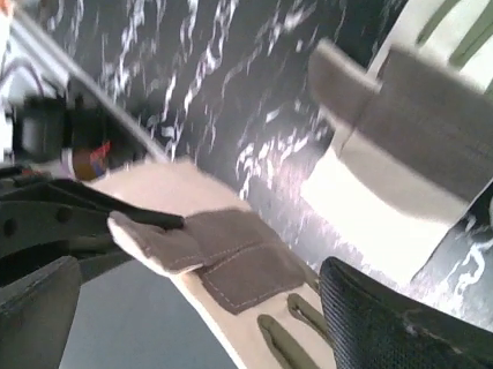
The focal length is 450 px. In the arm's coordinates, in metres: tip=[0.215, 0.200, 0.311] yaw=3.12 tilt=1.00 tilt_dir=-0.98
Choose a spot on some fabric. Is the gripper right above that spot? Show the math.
Fabric: at (288, 367)
Spot straight below the gripper: (443, 202)
Offset right in the image ≈ -0.013 m
Offset up in the image ≈ -0.067 m
Image right, in the arm's axes = (cos(yaw), sin(yaw)) = (cos(3.12), sin(3.12)) = (-1.000, 0.022)
Image up, in the arm's axes = (-sin(yaw), cos(yaw)) = (-0.022, -1.000)
Move = offset right × image right + offset up × image up = -0.013 × (-1.000, 0.022) + (-0.067) × (-0.022, -1.000) = (0.014, 0.067) m
Goal = tip + move = (0.215, 0.200) + (0.014, 0.067) = (0.229, 0.267) m
Distance to move = √(0.014² + 0.067²) = 0.068 m
Lined up (within 0.02 m)? 0.068 ≥ 0.02, so no
